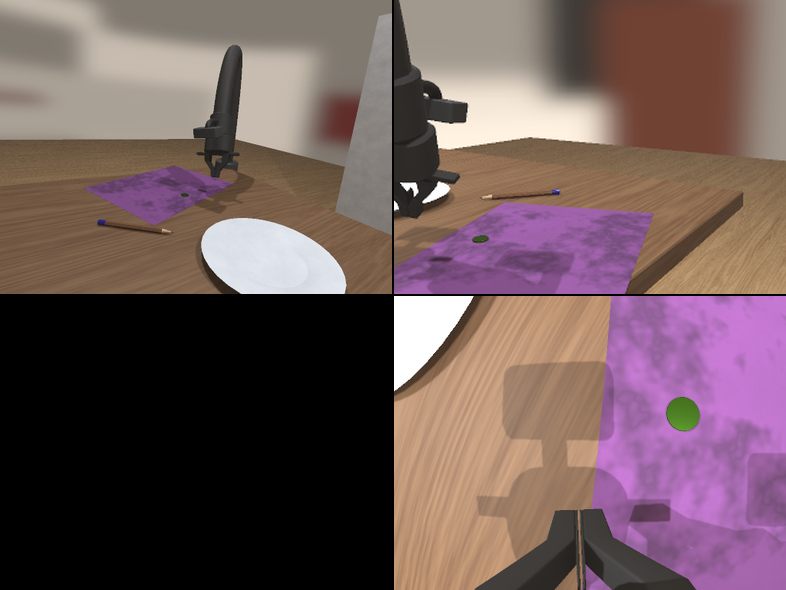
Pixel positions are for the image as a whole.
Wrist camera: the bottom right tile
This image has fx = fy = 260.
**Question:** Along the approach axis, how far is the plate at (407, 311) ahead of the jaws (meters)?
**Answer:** 0.125 meters

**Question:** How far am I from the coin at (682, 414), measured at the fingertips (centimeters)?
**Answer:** 8.6 centimeters

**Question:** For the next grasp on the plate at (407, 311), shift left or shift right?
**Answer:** left

